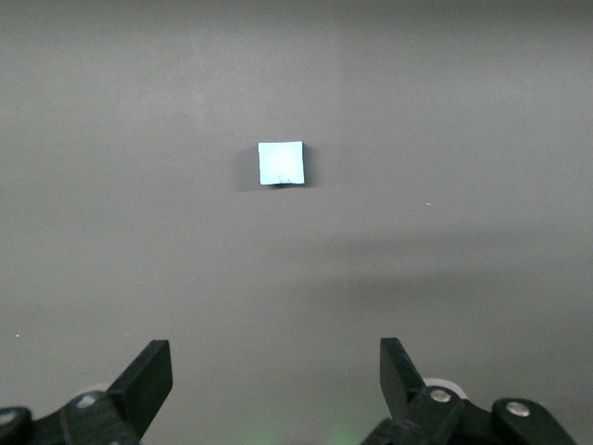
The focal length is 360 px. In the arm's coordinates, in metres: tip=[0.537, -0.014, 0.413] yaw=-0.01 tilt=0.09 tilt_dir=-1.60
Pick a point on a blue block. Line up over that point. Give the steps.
Blue block: pixel (281, 163)
Where the gripper would land: (293, 220)
Error right in the picture ~ -0.014 m
Error up in the picture ~ 0.089 m
Picture right, in the arm's axes = (cos(yaw), sin(yaw)) = (cos(-0.01), sin(-0.01)) = (1.000, -0.010)
Picture up, in the arm's axes = (-sin(yaw), cos(yaw)) = (0.010, 1.000)
Move = error right * picture right + error up * picture up = -0.014 * (1.000, -0.010) + 0.089 * (0.010, 1.000) = (-0.013, 0.089) m
Target = tip + move = (0.537, -0.014) + (-0.013, 0.089) = (0.524, 0.075) m
Length of the move = sqrt((-0.013)**2 + 0.089**2) = 0.090 m
Lined up to begin with (within 0.02 m)? 0.090 >= 0.02, so no
